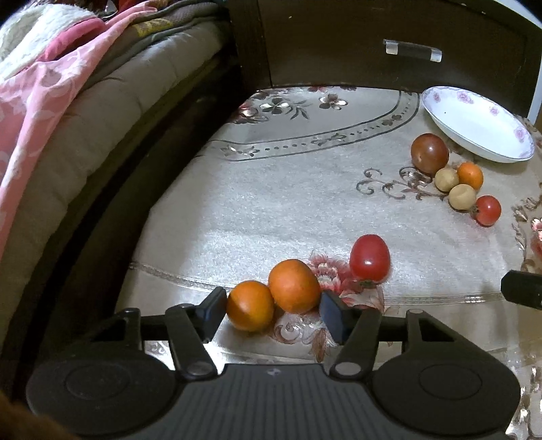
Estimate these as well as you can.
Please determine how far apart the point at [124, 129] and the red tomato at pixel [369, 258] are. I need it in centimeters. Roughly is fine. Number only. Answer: 22
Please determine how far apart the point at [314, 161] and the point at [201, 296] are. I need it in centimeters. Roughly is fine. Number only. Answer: 17
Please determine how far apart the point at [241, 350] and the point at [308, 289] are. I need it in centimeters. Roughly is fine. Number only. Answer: 6
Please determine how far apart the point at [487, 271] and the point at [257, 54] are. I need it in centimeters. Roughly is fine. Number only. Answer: 41
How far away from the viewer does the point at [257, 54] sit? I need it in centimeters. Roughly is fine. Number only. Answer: 32
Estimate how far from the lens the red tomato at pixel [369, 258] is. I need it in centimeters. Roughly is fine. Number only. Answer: 16
